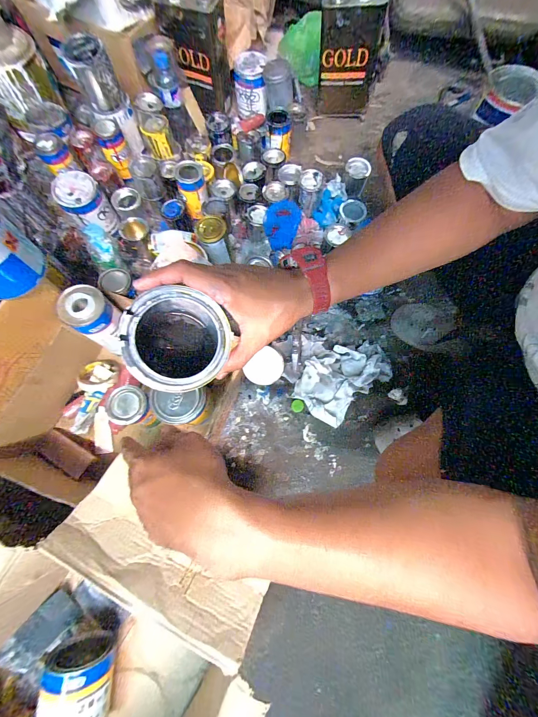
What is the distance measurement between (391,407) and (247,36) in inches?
44.14

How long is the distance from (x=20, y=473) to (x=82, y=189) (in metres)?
0.629

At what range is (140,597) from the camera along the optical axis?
1.308 feet

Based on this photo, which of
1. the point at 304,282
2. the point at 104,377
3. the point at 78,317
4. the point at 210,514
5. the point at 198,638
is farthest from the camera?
the point at 104,377

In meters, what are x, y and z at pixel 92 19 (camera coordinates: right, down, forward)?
(-0.439, -0.845, 0.699)

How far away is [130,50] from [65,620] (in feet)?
4.370

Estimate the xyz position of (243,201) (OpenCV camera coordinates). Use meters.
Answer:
(-0.069, -0.424, 0.759)

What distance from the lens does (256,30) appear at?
32.07 inches

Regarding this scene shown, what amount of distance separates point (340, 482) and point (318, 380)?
9.26 inches

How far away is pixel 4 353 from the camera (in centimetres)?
47.5

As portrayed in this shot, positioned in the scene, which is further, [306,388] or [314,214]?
[314,214]

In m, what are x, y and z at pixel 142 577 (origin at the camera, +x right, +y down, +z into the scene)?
(-0.188, 0.326, 0.417)

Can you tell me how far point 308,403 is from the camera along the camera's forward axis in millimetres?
666

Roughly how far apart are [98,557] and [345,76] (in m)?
1.322

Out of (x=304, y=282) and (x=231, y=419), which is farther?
(x=231, y=419)

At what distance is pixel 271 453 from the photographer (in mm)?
649

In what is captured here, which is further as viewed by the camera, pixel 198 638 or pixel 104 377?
pixel 104 377

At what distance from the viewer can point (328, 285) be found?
310mm

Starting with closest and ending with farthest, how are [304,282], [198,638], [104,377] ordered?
1. [304,282]
2. [198,638]
3. [104,377]

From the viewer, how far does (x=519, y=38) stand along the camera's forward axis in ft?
3.015

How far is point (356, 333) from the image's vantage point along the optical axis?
0.739m

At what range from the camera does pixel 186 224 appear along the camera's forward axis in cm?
76.3

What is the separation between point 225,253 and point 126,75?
61.8cm
